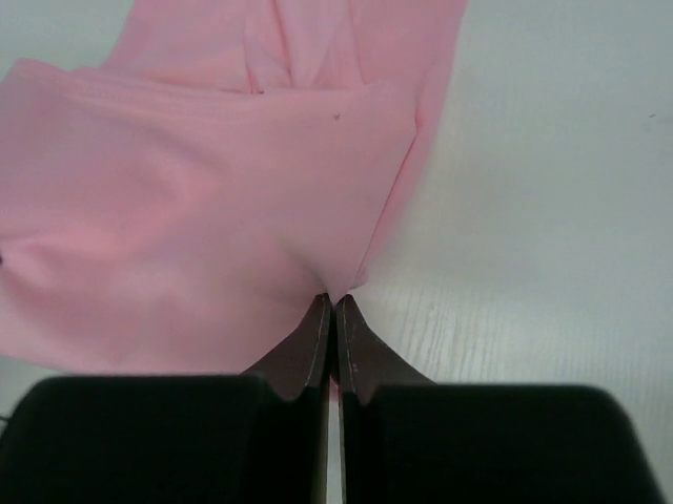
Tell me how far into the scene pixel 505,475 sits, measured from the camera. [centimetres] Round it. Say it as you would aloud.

three centimetres

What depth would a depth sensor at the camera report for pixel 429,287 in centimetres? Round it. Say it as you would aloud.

twenty-five centimetres

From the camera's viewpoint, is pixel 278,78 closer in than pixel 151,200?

nope

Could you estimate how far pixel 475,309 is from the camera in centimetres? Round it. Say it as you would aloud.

twenty-four centimetres

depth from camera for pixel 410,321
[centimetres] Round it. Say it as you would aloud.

twenty-four centimetres

